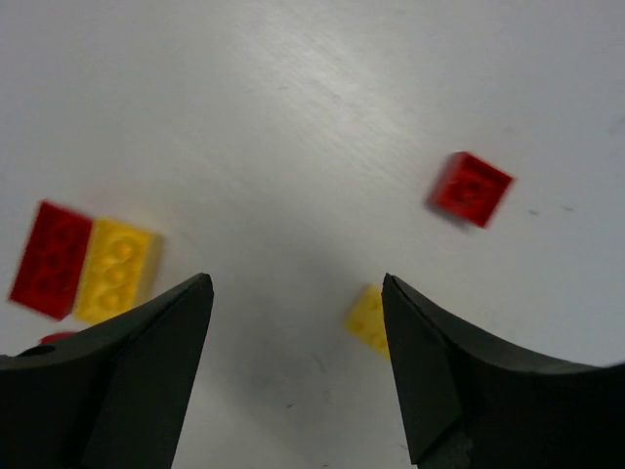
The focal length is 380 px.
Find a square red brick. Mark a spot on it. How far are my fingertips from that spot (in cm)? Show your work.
Where the fingertips would meet: pixel (296, 283), depth ≈ 14.9 cm
Square red brick: pixel (471, 190), depth ≈ 21.1 cm
Ahead = object depth − fingertip depth = 21.1 − 14.9 = 6.2 cm
Right of the fingertips ≈ 9.4 cm
Down from the fingertips ≈ -4.4 cm
Straight-line distance = √(ahead² + right² + down²) = √(6.2² + 9.4² + (-4.4)²) = 12.1 cm
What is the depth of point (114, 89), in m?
0.217
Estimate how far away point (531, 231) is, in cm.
23.1
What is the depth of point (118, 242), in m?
0.211
